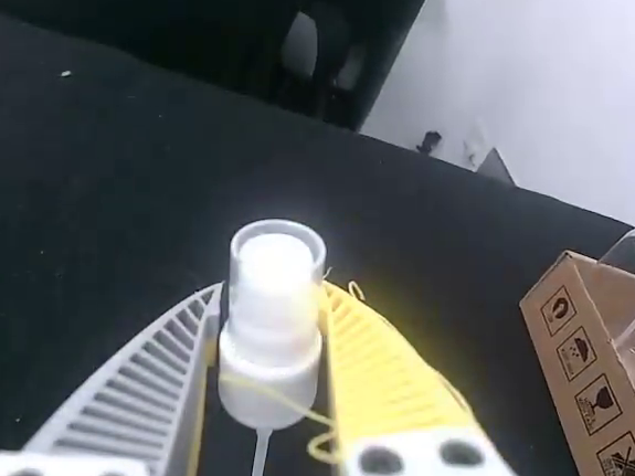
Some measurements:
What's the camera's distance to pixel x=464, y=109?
It's about 156.0 cm away.
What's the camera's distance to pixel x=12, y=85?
It's about 32.1 cm away.
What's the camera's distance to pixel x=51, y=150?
It's about 29.0 cm away.
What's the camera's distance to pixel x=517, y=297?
It's about 34.7 cm away.
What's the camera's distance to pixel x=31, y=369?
It's about 19.8 cm away.
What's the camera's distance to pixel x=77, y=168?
It's about 28.7 cm away.
